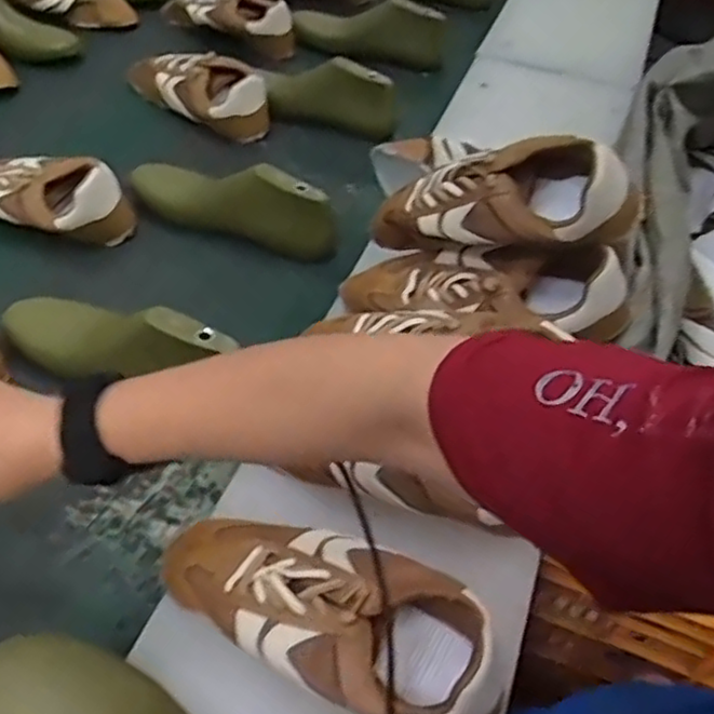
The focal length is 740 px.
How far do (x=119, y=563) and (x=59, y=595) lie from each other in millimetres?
49

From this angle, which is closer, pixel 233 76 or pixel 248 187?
pixel 248 187

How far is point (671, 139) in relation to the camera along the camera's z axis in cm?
77.0

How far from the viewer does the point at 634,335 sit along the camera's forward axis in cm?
64.2

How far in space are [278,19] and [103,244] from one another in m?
0.505

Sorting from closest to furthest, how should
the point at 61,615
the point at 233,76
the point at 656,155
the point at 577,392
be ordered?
the point at 577,392
the point at 61,615
the point at 656,155
the point at 233,76

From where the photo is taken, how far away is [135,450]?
388 mm

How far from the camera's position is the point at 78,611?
0.580 meters

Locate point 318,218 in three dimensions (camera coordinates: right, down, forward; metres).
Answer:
(-0.042, -0.150, 0.800)

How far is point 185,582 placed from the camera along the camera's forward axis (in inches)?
19.78

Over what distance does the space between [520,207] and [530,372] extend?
12.85 inches

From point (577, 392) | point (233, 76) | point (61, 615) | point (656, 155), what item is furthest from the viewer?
point (233, 76)

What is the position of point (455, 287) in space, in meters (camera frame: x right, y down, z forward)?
(0.084, -0.060, 0.637)

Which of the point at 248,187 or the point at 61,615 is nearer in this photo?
the point at 61,615

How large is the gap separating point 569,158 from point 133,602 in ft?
1.614

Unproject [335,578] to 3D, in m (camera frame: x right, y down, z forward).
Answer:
(-0.014, 0.143, 0.486)

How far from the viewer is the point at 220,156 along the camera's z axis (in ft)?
3.134

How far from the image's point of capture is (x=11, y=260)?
0.835m

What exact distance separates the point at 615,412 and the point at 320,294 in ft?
1.931

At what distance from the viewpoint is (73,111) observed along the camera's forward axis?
1133 mm

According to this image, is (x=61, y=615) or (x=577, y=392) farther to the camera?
(x=61, y=615)

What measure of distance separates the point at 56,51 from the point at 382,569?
983 millimetres

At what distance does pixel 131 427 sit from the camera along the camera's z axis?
0.384m
